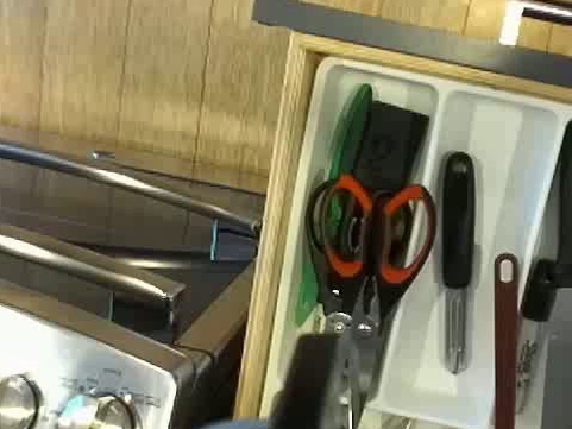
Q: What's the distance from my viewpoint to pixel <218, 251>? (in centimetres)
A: Pixel <218, 251> is at a depth of 112.0 centimetres.
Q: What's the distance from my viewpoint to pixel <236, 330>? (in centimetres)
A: Pixel <236, 330> is at a depth of 76.9 centimetres.
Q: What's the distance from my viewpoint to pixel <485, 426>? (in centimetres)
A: Pixel <485, 426> is at a depth of 73.4 centimetres.
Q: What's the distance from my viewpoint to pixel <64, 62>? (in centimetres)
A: Pixel <64, 62> is at a depth of 156.2 centimetres.
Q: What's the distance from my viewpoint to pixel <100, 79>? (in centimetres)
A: Pixel <100, 79> is at a depth of 155.6 centimetres.
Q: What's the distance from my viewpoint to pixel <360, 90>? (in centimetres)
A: Pixel <360, 90> is at a depth of 69.0 centimetres.
